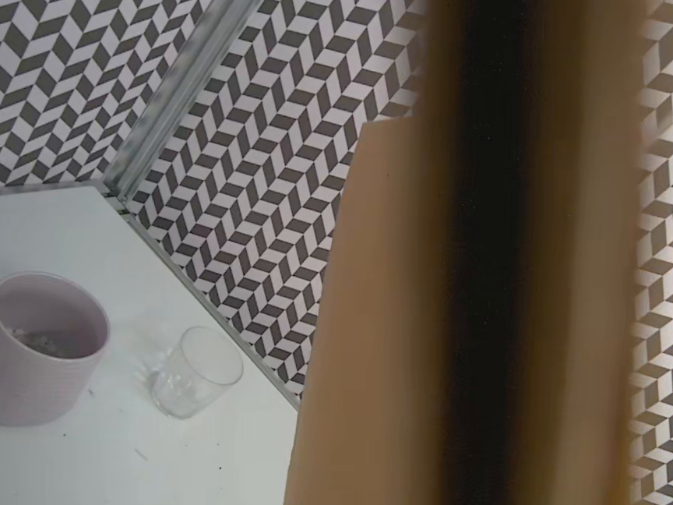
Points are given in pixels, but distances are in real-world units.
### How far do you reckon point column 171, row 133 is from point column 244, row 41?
15 cm

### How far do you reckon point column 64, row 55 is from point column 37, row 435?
35 cm

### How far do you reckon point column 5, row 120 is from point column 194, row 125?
22 cm

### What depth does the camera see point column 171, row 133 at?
76 cm

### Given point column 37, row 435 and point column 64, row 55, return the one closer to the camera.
Point column 37, row 435

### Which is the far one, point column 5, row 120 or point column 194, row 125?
Point column 194, row 125

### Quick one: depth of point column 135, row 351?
62 cm

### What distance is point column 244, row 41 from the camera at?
70 cm

